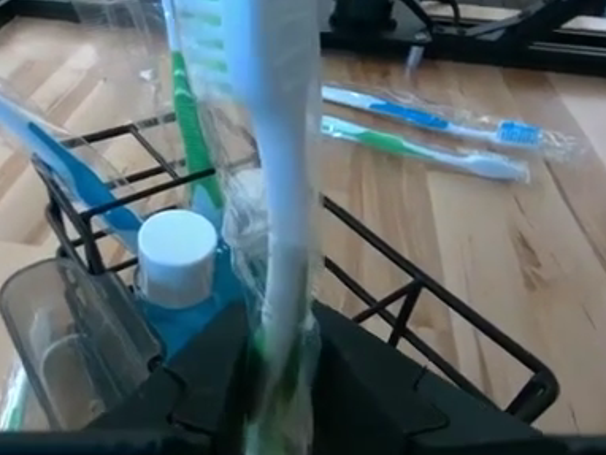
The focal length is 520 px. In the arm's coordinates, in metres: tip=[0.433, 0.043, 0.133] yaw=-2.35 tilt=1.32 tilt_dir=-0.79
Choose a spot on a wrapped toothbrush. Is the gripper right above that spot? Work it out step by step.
Wrapped toothbrush: pixel (276, 194)
Going straight down, the gripper lands at: (276, 335)
Offset right in the picture ≈ -0.005 m
Offset up in the picture ≈ -0.011 m (measured in the arm's xy plane; from this camera angle, the point appears above the landing spot)
Picture right, in the arm's axes = (cos(yaw), sin(yaw)) = (cos(-2.35), sin(-2.35)) = (-0.703, -0.711)
Picture up, in the arm's axes = (-sin(yaw), cos(yaw)) = (0.711, -0.703)
Move = offset right · picture right + offset up · picture up = -0.005 · (-0.703, -0.711) + (-0.011) · (0.711, -0.703) = (-0.004, 0.011) m
Target = tip + move = (0.433, 0.043) + (-0.004, 0.011) = (0.429, 0.054) m
Length of the move = √((-0.004)² + 0.011²) = 0.012 m
Lined up (within 0.02 m)? 0.012 < 0.02, so yes
